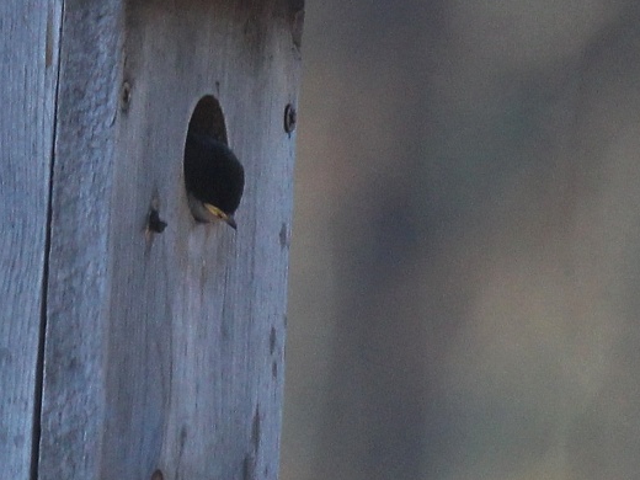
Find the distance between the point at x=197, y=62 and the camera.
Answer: roughly 85.3 centimeters
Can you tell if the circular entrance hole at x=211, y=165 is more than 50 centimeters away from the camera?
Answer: yes
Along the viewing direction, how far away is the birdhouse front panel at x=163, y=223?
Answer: roughly 81.6 centimeters
